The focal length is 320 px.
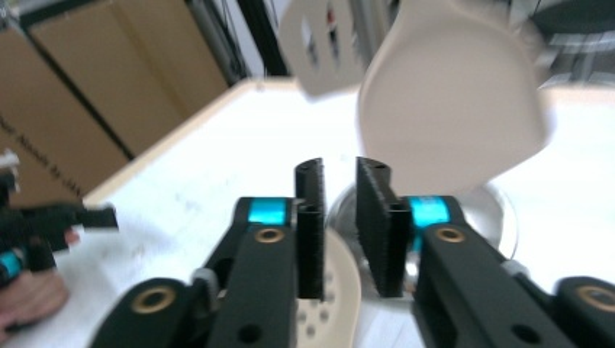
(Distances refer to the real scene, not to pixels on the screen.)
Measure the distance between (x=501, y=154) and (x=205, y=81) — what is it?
2027 mm

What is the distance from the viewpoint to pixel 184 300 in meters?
0.052

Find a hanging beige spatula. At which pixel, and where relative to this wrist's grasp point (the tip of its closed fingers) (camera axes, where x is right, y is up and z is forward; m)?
(448, 109), offset (0.072, 0.043, 0.068)

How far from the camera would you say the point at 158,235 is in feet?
1.192

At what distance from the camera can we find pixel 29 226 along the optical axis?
29.2cm

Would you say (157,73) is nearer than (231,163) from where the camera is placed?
No

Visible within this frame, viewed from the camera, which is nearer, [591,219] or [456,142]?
[456,142]

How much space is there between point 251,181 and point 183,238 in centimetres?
9.9

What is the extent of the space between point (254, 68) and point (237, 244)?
1981 millimetres

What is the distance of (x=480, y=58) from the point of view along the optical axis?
163mm

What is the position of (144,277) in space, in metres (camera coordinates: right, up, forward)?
(-0.165, -0.106, 0.317)

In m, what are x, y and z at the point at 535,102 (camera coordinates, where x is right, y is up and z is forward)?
(0.124, 0.039, 0.170)

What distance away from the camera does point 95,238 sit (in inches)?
15.93

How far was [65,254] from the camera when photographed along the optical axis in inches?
15.71

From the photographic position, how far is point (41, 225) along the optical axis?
11.60 inches

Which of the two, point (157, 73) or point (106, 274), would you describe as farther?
point (157, 73)

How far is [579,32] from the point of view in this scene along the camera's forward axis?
77.8cm

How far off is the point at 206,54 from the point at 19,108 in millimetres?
965
